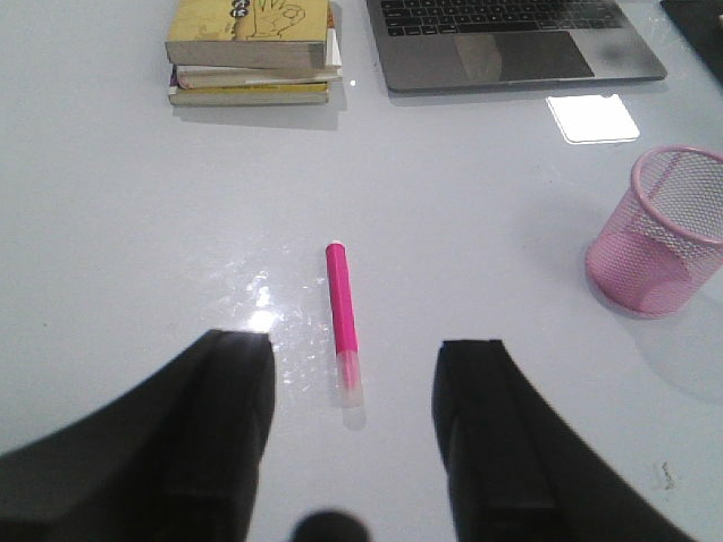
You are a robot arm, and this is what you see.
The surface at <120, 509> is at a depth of 7.0 cm.
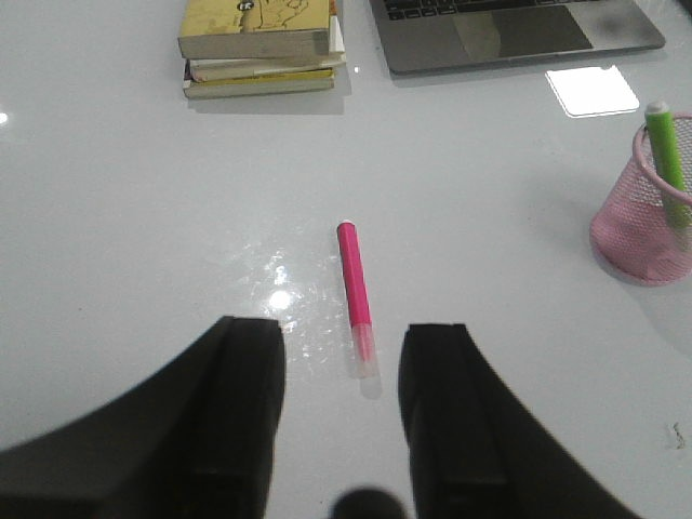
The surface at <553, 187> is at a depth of 47.3 cm.
